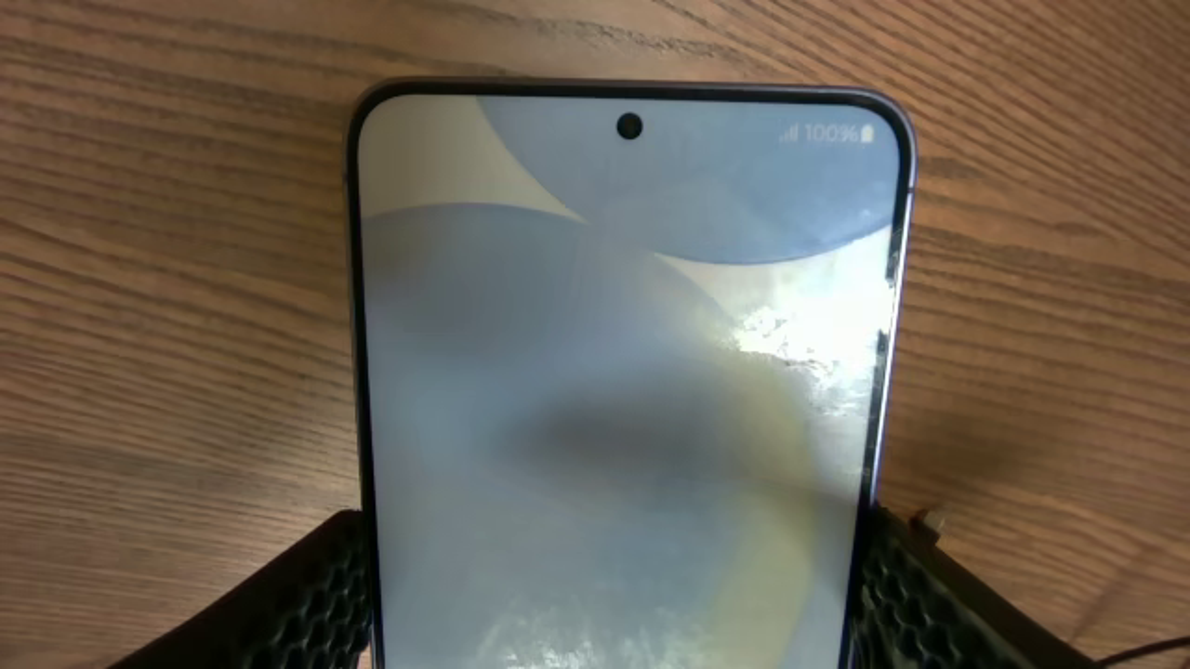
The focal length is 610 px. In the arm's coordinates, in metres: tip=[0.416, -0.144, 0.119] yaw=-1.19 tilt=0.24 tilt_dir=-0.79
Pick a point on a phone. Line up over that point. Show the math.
Phone: at (629, 370)
Spot straight below the gripper: (590, 549)
Offset right in the image ≈ 0.006 m
Offset up in the image ≈ 0.030 m
Image right, in the arm's axes = (cos(yaw), sin(yaw)) = (cos(-1.19), sin(-1.19)) = (0.372, -0.928)
Image up, in the arm's axes = (-sin(yaw), cos(yaw)) = (0.928, 0.372)
Move = offset right · image right + offset up · image up = 0.006 · (0.372, -0.928) + 0.030 · (0.928, 0.372) = (0.030, 0.006) m
Goal = tip + move = (0.416, -0.144) + (0.030, 0.006) = (0.446, -0.138) m
Length of the move = √(0.030² + 0.006²) = 0.031 m
Already lined up (within 0.02 m)? 0.031 ≥ 0.02, so no
